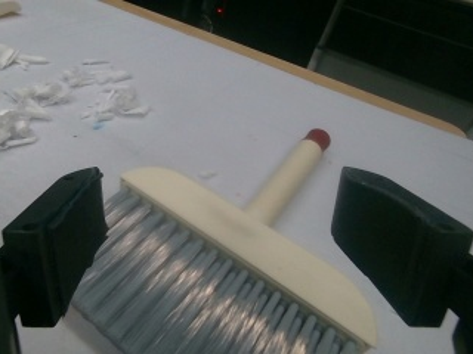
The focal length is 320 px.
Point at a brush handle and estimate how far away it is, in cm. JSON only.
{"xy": [266, 207], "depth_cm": 22.6}
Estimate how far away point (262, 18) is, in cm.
175.1
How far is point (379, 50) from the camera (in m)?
1.43
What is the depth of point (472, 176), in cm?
31.8
